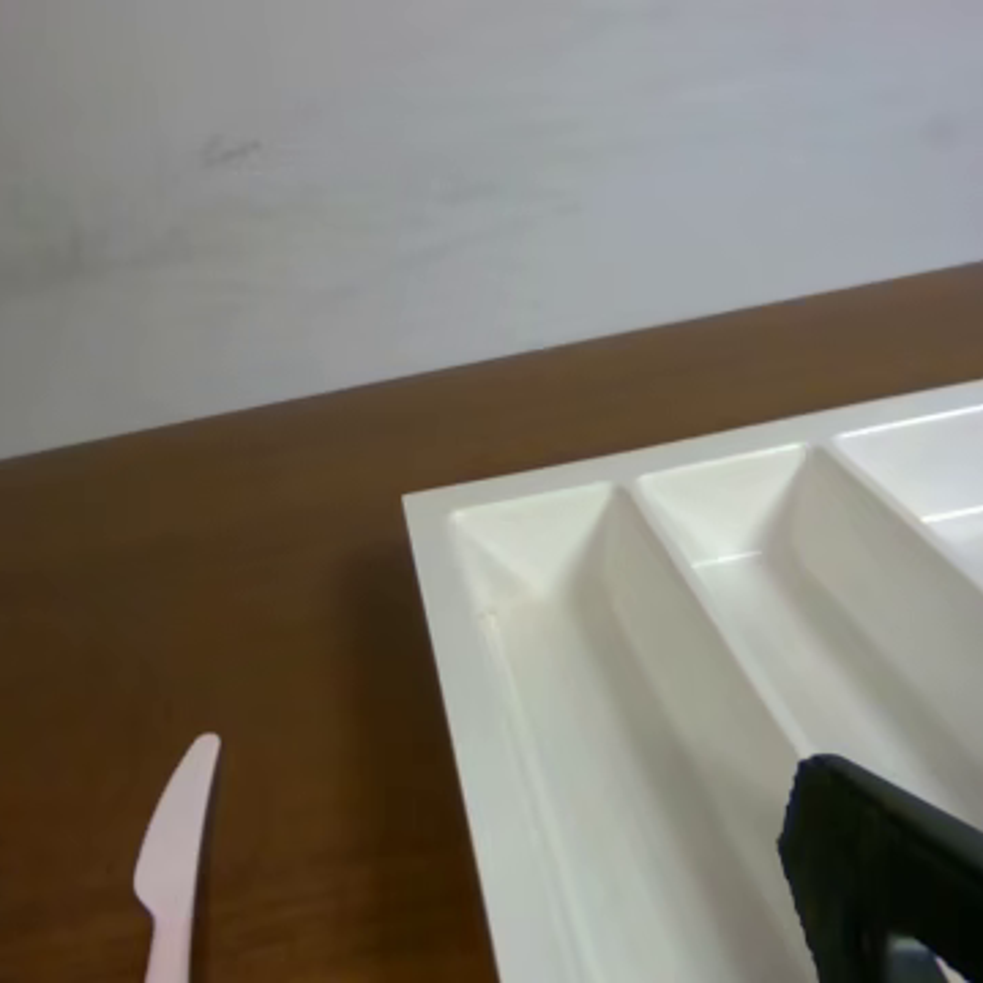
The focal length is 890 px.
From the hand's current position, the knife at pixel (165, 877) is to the left.
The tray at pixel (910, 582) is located 0.290 m from the end effector's fingertips.
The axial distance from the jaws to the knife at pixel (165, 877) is 0.141 m.
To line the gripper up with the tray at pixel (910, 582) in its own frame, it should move 0.191 m right and 0.093 m down.
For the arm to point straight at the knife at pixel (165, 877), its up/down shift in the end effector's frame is 0.176 m down.
